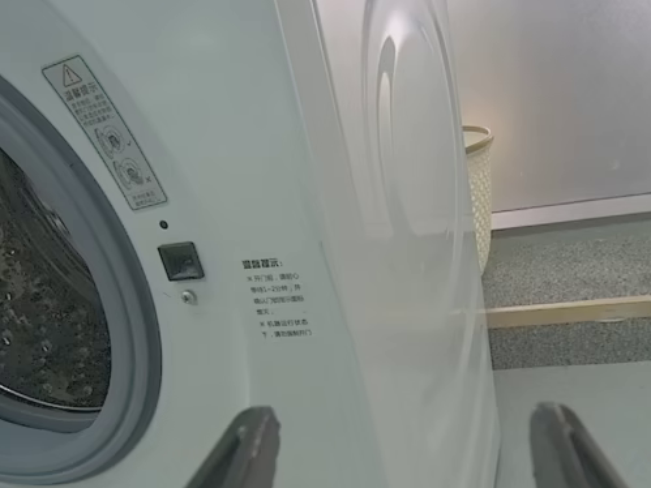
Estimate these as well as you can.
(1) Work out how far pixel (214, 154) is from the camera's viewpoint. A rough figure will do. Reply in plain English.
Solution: The z-distance from the camera to pixel (214, 154) is 0.34 m.
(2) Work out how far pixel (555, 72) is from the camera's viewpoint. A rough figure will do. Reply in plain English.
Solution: The z-distance from the camera to pixel (555, 72) is 1.22 m.
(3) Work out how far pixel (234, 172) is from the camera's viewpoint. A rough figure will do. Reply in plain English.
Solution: The z-distance from the camera to pixel (234, 172) is 0.34 m.
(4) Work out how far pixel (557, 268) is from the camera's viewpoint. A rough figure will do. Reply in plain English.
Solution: The z-distance from the camera to pixel (557, 268) is 1.12 m.
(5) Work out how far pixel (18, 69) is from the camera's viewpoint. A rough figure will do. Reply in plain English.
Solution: The z-distance from the camera to pixel (18, 69) is 0.38 m.
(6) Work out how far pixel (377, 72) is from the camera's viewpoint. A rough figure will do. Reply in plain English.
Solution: The z-distance from the camera to pixel (377, 72) is 0.43 m.
